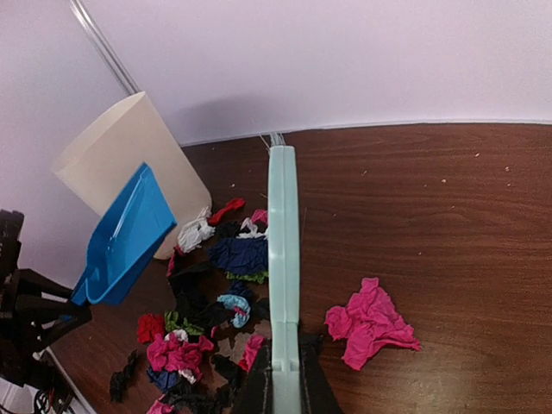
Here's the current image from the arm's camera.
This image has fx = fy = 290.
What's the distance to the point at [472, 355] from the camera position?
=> 9.2 inches.
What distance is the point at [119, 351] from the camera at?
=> 16.5 inches.
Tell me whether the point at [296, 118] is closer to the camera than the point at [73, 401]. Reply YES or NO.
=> NO.
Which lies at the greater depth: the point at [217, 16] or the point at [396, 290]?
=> The point at [217, 16].
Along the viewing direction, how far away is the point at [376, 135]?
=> 21.3 inches.
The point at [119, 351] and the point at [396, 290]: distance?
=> 18.2 inches.
